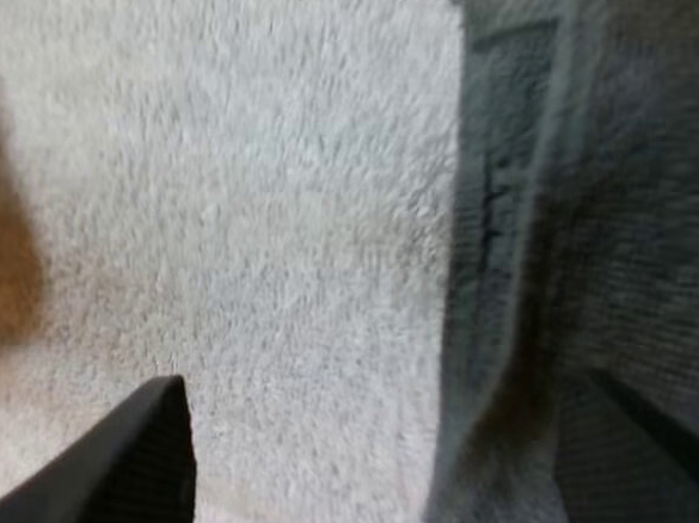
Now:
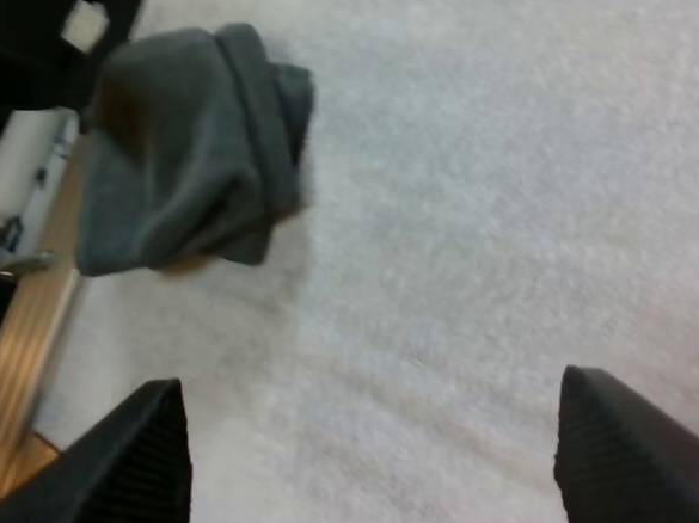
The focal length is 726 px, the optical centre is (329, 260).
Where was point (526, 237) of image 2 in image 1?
[370, 181]
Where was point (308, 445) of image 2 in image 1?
out of view
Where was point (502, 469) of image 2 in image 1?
out of view
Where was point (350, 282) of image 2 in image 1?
[107, 291]
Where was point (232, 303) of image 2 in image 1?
out of view
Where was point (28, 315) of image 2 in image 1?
out of view
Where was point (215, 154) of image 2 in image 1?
out of view
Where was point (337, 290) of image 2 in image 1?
[92, 306]
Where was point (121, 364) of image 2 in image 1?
out of view
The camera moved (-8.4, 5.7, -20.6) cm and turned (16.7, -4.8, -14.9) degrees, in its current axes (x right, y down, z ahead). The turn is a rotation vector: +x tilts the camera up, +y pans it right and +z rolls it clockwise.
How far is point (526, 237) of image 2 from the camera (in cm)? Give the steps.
Same point in image 1: (370, 181)
Lens distortion: small
With the camera's turn undone = (370, 181) rotated by (-16.7, 4.8, 14.9) degrees = (424, 414)
Shift in y = 414 - 237 = 177 px
Pixels from centre = 414 - 260 = 154 px
Depth = (focal length × move down - pixels from centre × move ahead) / shift = (726 × 5.7 - 154 × (-20.6)) / 177 = (4138.2 - (-3172.4)) / 177 = 7310.6 / 177 = 41.3 cm
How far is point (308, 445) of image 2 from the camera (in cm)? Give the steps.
Same point in image 1: out of view, so can't triangulate
Depth ≈ 45.9 cm
